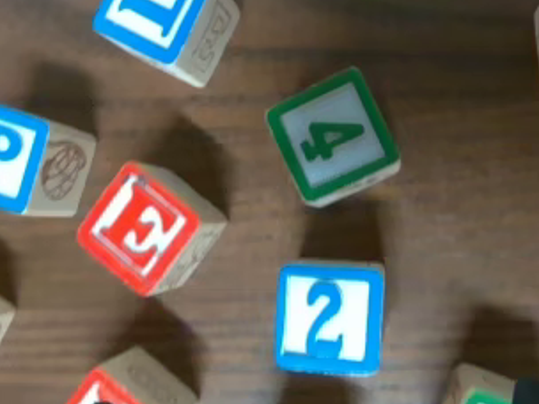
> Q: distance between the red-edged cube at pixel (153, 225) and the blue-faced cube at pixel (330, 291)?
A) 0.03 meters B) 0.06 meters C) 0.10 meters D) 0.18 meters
B
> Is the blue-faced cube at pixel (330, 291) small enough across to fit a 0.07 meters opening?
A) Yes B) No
A
